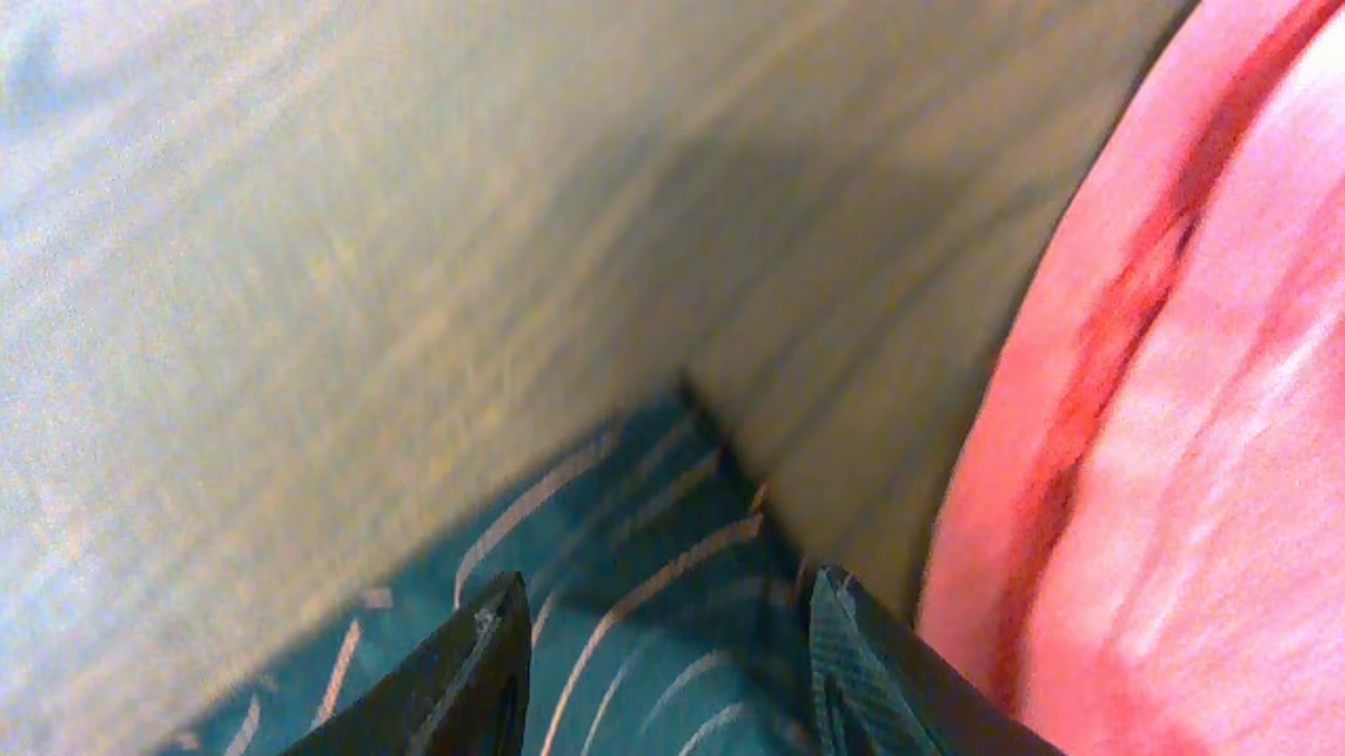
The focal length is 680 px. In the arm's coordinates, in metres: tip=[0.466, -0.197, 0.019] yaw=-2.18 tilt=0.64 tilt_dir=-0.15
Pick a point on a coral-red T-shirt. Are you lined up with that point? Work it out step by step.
Coral-red T-shirt: at (1177, 421)
Going straight down, the gripper lands at: (719, 590)
Gap right in the picture ≈ 0.072 m
Gap up in the picture ≈ 0.030 m
Picture right, in the arm's axes = (cos(yaw), sin(yaw)) = (cos(-2.18), sin(-2.18)) = (-0.572, -0.820)
Picture up, in the arm's axes = (-sin(yaw), cos(yaw)) = (0.820, -0.572)
Move = gap right × picture right + gap up × picture up = 0.072 × (-0.572, -0.820) + 0.030 × (0.820, -0.572) = (-0.017, -0.076) m
New position = tip + move = (0.466, -0.197) + (-0.017, -0.076) = (0.449, -0.273) m
Distance to move = √((-0.017)² + (-0.076)²) = 0.078 m
Lined up (within 0.02 m)? 0.078 ≥ 0.02, so no
